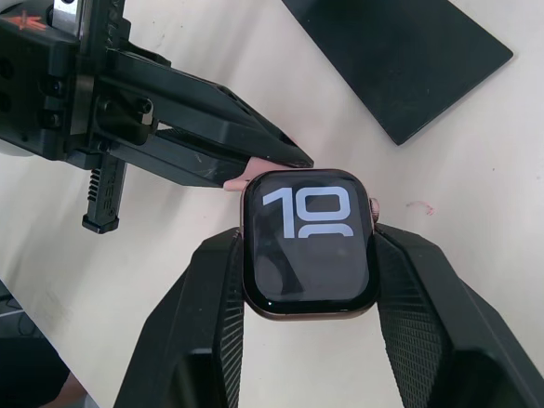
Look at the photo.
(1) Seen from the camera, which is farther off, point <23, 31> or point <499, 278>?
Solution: point <499, 278>
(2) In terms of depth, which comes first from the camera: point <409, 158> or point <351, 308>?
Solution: point <351, 308>
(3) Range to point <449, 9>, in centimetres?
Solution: 16.1
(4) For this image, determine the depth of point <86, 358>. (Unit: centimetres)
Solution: 24.9
